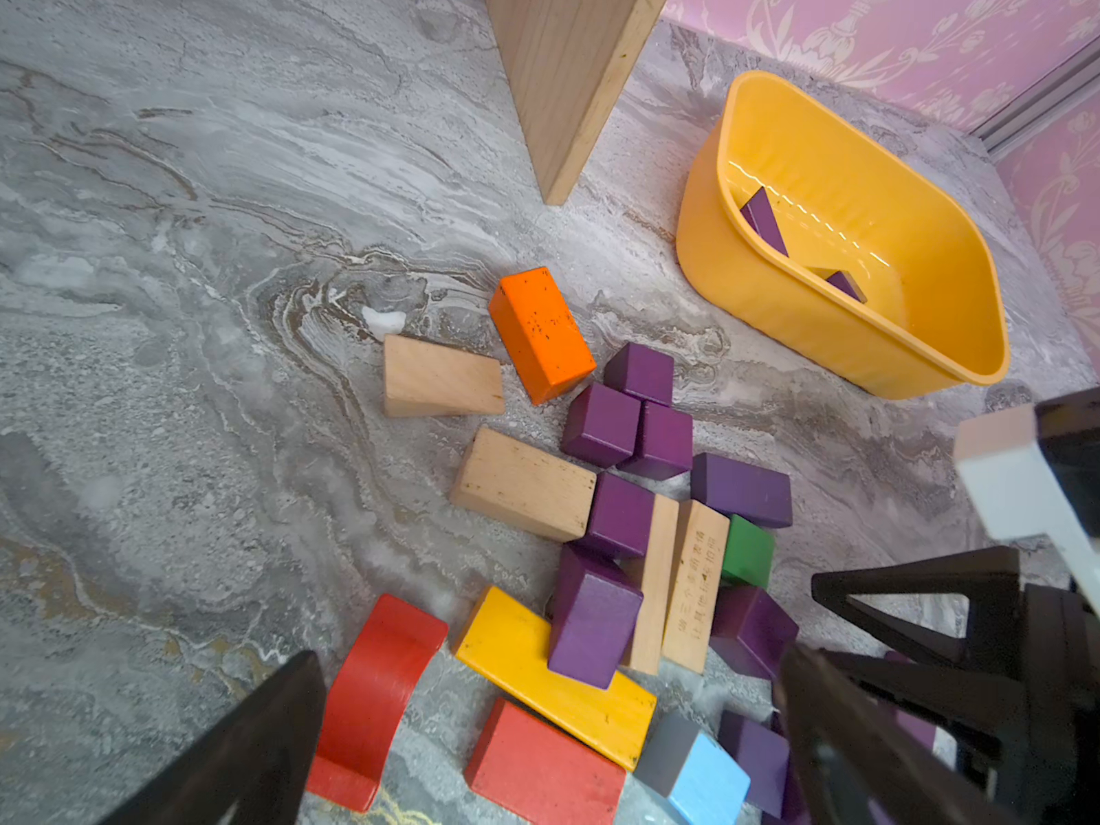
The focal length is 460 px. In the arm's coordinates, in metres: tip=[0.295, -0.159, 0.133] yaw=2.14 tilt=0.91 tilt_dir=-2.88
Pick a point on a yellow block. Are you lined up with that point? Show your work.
Yellow block: at (500, 645)
Going straight down, the gripper lands at: (453, 636)
Error right in the picture ~ 0.019 m
Error up in the picture ~ -0.003 m
Picture right, in the arm's axes = (cos(yaw), sin(yaw)) = (cos(2.14), sin(2.14)) = (-0.539, 0.842)
Picture up, in the arm's axes = (-sin(yaw), cos(yaw)) = (-0.842, -0.539)
Move = error right * picture right + error up * picture up = 0.019 * (-0.539, 0.842) + (-0.003) * (-0.842, -0.539) = (-0.008, 0.018) m
Goal = tip + move = (0.295, -0.159) + (-0.008, 0.018) = (0.287, -0.141) m
Distance to move = sqrt((-0.008)**2 + 0.018**2) = 0.01970 m
Lined up (within 0.02 m)? 0.01970 < 0.02, so yes
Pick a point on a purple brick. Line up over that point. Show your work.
Purple brick: at (734, 488)
Going straight down, the gripper lands at: (453, 636)
Error right in the picture ~ 0.153 m
Error up in the picture ~ 0.070 m
Picture right, in the arm's axes = (cos(yaw), sin(yaw)) = (cos(2.14), sin(2.14)) = (-0.539, 0.842)
Picture up, in the arm's axes = (-sin(yaw), cos(yaw)) = (-0.842, -0.539)
Move = error right * picture right + error up * picture up = 0.153 * (-0.539, 0.842) + 0.070 * (-0.842, -0.539) = (-0.141, 0.091) m
Goal = tip + move = (0.295, -0.159) + (-0.141, 0.091) = (0.154, -0.068) m
Distance to move = sqrt((-0.141)**2 + 0.091**2) = 0.168 m
Lined up before moving (within 0.02 m)? 0.168 >= 0.02, so no
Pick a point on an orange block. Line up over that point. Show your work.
Orange block: at (528, 307)
Going straight down, the gripper lands at: (453, 636)
Error right in the picture ~ 0.023 m
Error up in the picture ~ 0.143 m
Picture right, in the arm's axes = (cos(yaw), sin(yaw)) = (cos(2.14), sin(2.14)) = (-0.539, 0.842)
Picture up, in the arm's axes = (-sin(yaw), cos(yaw)) = (-0.842, -0.539)
Move = error right * picture right + error up * picture up = 0.023 * (-0.539, 0.842) + 0.143 * (-0.842, -0.539) = (-0.133, -0.058) m
Goal = tip + move = (0.295, -0.159) + (-0.133, -0.058) = (0.162, -0.217) m
Distance to move = sqrt((-0.133)**2 + (-0.058)**2) = 0.145 m
Lined up before moving (within 0.02 m)? 0.145 >= 0.02, so no
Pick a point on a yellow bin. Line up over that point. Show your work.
Yellow bin: at (867, 218)
Going straight down, the gripper lands at: (453, 636)
Error right in the picture ~ 0.317 m
Error up in the picture ~ 0.292 m
Picture right, in the arm's axes = (cos(yaw), sin(yaw)) = (cos(2.14), sin(2.14)) = (-0.539, 0.842)
Picture up, in the arm's axes = (-sin(yaw), cos(yaw)) = (-0.842, -0.539)
Move = error right * picture right + error up * picture up = 0.317 * (-0.539, 0.842) + 0.292 * (-0.842, -0.539) = (-0.417, 0.110) m
Goal = tip + move = (0.295, -0.159) + (-0.417, 0.110) = (-0.122, -0.049) m
Distance to move = sqrt((-0.417)**2 + 0.110**2) = 0.431 m
Lined up before moving (within 0.02 m)? 0.431 >= 0.02, so no
